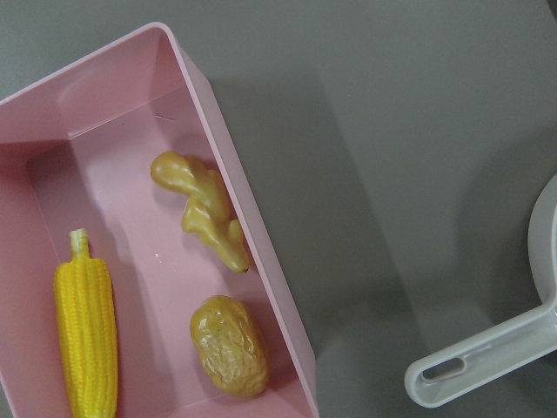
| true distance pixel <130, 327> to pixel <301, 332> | 18.2 cm |
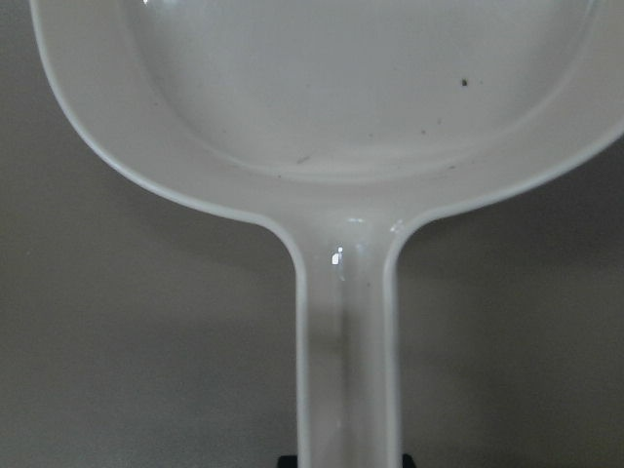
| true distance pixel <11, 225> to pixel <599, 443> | 31.5 cm |
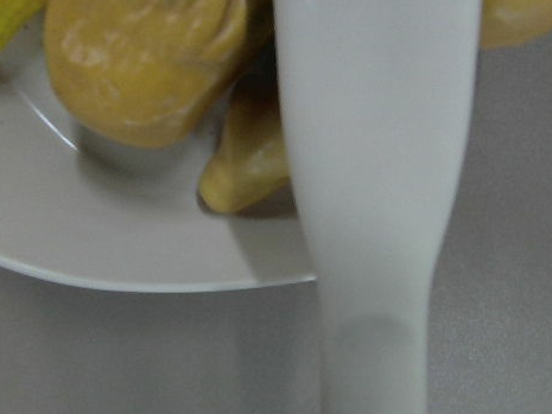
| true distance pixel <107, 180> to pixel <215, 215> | 4.1 cm |
